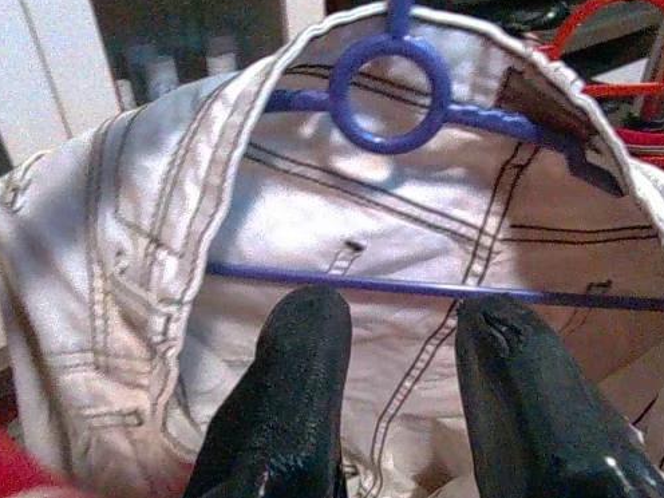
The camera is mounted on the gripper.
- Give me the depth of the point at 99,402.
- 20.8 cm
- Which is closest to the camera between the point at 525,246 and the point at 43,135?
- the point at 525,246
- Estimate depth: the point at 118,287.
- 19.5 cm
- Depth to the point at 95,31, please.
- 58.1 cm
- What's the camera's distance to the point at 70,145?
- 20.9 cm
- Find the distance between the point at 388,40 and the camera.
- 17.9 cm
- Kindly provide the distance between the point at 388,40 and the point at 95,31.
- 50.5 cm
